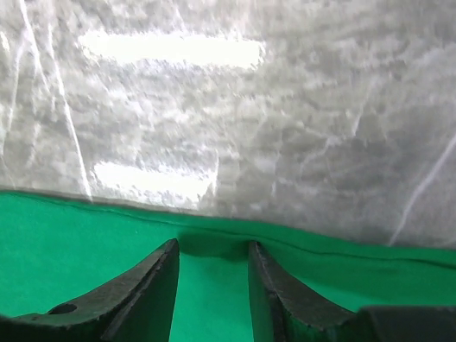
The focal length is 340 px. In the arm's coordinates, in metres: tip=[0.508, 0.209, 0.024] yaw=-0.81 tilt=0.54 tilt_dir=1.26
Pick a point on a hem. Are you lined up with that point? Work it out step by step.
Hem: pixel (213, 224)
Going straight down, the gripper lands at: (215, 243)
Gap right in the picture ~ -0.001 m
Gap up in the picture ~ 0.009 m
Picture right, in the arm's axes = (cos(yaw), sin(yaw)) = (cos(-0.81), sin(-0.81)) = (0.689, -0.724)
Picture up, in the arm's axes = (-sin(yaw), cos(yaw)) = (0.724, 0.689)
Move = gap right * picture right + gap up * picture up = -0.001 * (0.689, -0.724) + 0.009 * (0.724, 0.689) = (0.006, 0.007) m
New position = tip + move = (0.508, 0.209) + (0.006, 0.007) = (0.514, 0.216) m
Length of the move = sqrt(0.006**2 + 0.007**2) = 0.009 m
Lined up (within 0.02 m)? 0.009 < 0.02, so yes
